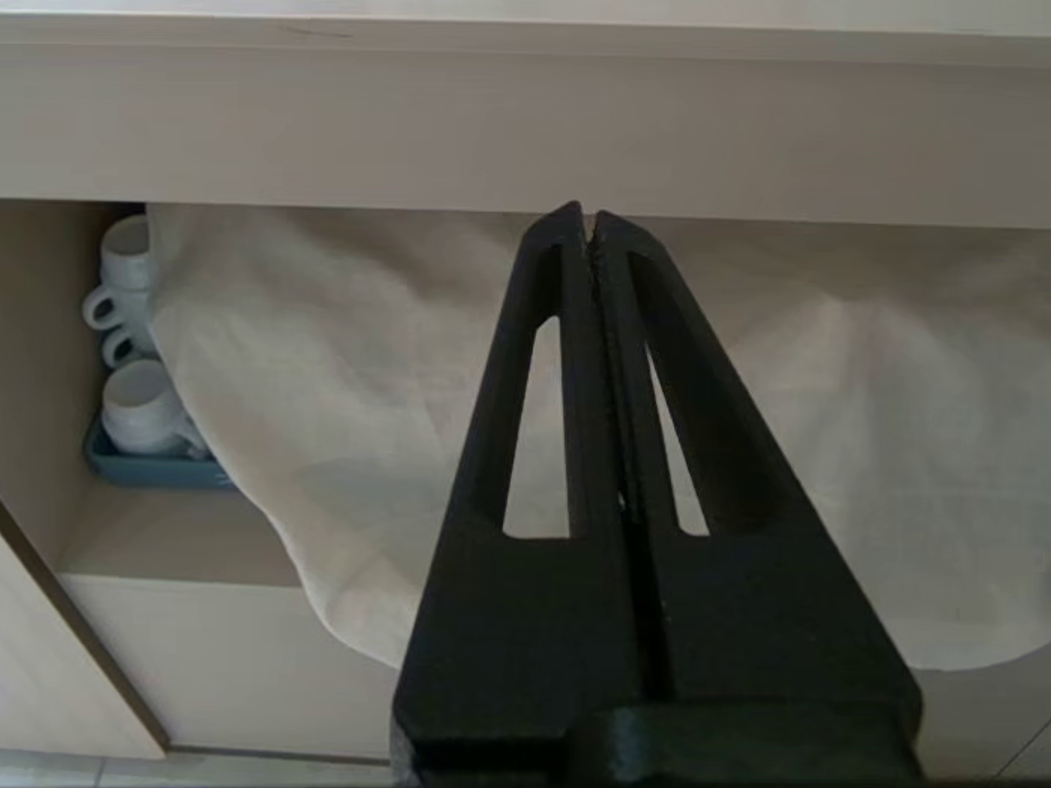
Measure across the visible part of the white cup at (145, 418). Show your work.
Real size ≈ 7.6 cm
Edges: (119, 370), (164, 453)
Size in the image = sqrt((164 - 119)^2 + (453 - 370)^2) = 94 px
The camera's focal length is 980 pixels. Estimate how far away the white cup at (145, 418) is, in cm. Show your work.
Depth = focal length * real size / size in the image = 980 * 7.6 / 94 = 79.2 cm
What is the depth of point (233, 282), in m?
0.73
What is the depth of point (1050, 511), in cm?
70.8
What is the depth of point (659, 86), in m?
0.40
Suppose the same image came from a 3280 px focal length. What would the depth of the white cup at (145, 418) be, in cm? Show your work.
Depth = focal length * real size / size in the image = 3280 * 7.6 / 94 = 265.2 cm
